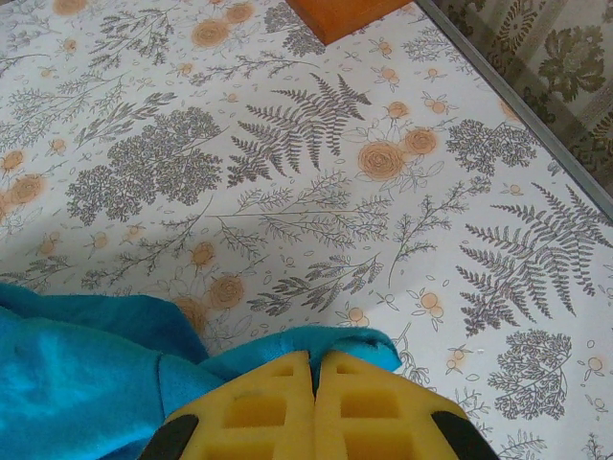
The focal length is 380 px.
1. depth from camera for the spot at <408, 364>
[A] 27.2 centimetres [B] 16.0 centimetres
A
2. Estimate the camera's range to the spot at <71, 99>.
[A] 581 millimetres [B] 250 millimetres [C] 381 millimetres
C
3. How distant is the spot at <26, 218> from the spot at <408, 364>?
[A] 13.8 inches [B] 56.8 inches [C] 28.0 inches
A
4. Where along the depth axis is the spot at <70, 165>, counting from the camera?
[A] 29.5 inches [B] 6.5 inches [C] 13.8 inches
C
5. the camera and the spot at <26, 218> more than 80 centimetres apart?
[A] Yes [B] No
B
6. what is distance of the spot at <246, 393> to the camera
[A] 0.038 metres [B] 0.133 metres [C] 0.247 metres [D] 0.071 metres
D
